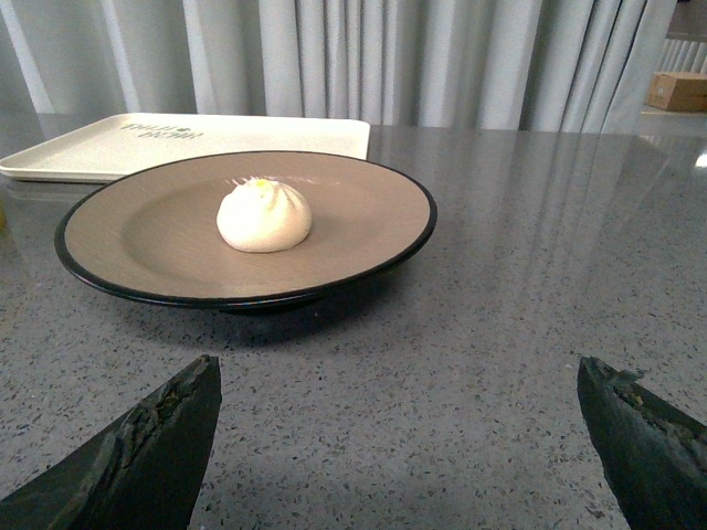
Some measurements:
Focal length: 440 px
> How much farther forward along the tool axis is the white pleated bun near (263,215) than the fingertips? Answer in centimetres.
16.3 cm
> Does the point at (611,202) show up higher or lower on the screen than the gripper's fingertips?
Higher
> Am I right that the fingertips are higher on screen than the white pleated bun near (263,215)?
No
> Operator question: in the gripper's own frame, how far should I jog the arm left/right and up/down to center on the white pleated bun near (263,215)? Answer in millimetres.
Left by 62 mm and down by 32 mm
